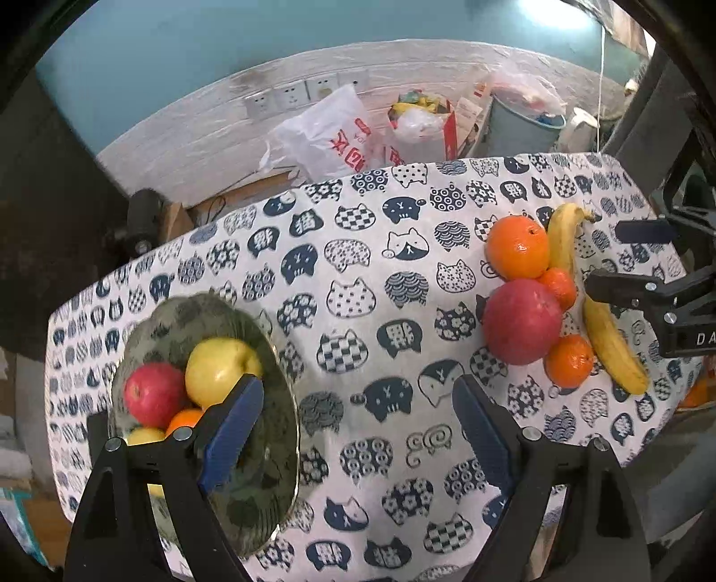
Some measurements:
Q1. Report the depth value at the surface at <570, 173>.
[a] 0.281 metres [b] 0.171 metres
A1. a

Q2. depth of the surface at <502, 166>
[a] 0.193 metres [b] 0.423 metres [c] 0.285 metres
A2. c

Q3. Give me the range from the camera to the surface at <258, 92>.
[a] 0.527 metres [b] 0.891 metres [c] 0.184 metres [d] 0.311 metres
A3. a

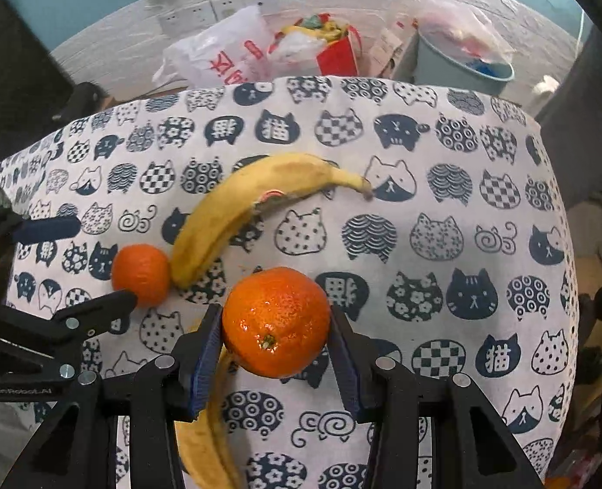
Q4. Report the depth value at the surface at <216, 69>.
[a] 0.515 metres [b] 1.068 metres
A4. a

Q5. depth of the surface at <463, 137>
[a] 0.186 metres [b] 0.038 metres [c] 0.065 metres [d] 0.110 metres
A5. a

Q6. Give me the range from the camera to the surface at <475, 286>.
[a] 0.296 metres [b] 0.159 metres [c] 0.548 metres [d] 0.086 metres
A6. b

